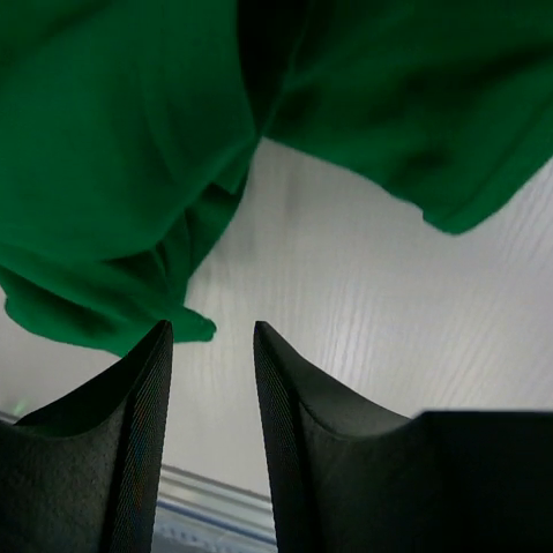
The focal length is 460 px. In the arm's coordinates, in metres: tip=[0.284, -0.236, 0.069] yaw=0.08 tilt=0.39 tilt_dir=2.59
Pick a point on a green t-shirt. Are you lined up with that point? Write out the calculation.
Green t-shirt: at (67, 141)
Spot straight below the gripper: (254, 245)
Error right in the image ≈ -0.033 m
Error up in the image ≈ 0.065 m
Image right, in the arm's axes = (cos(yaw), sin(yaw)) = (cos(0.08), sin(0.08)) = (0.997, 0.080)
Image up, in the arm's axes = (-sin(yaw), cos(yaw)) = (-0.080, 0.997)
Move = error right * image right + error up * image up = -0.033 * (0.997, 0.080) + 0.065 * (-0.080, 0.997) = (-0.038, 0.062) m
Target = tip + move = (0.284, -0.236) + (-0.038, 0.062) = (0.246, -0.174) m
Length of the move = sqrt((-0.038)^2 + 0.062^2) = 0.073 m
Lined up (within 0.02 m)? 0.073 >= 0.02, so no
